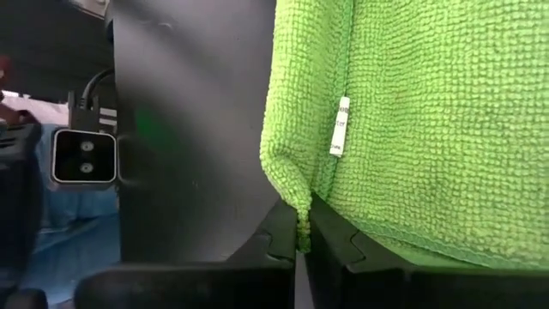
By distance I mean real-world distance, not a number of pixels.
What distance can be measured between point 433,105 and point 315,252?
58mm

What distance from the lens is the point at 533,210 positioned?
0.071 metres

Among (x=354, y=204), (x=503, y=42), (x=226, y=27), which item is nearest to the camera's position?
(x=503, y=42)

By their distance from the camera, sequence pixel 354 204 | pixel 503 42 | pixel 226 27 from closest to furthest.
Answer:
1. pixel 503 42
2. pixel 354 204
3. pixel 226 27

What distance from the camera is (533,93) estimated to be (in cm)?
7.1

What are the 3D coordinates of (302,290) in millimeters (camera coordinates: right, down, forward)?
(11, 54, 111)

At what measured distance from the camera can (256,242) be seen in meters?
0.067

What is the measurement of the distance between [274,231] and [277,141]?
0.113 ft

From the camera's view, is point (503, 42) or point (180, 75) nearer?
point (503, 42)

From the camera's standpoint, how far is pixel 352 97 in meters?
0.108

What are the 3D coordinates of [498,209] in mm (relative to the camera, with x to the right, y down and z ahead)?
(61, 15, 75)

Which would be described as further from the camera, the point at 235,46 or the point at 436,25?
the point at 235,46

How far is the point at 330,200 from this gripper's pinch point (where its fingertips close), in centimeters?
1.2

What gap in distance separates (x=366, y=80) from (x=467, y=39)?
33mm

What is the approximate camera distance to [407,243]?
0.093 m

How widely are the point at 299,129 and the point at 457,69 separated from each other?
2.02 inches

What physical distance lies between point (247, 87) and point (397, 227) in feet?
0.287

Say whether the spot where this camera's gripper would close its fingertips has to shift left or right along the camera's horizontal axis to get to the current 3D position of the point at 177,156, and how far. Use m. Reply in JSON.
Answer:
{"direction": "left", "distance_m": 0.068}

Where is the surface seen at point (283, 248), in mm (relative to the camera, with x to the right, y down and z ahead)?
(2, 21, 64)

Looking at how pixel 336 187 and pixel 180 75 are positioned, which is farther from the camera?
pixel 180 75

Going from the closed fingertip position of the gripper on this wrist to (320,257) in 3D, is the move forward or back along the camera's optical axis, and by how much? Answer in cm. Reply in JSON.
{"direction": "back", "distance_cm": 3.3}

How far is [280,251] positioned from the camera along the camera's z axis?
6.3cm

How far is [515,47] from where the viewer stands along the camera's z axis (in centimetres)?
7.4

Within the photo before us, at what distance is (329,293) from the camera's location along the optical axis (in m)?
0.068

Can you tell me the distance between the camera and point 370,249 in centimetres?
6.4

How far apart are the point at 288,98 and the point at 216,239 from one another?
3.28 inches

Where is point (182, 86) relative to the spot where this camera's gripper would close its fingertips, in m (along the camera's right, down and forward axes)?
(-0.066, -0.060, 0.056)
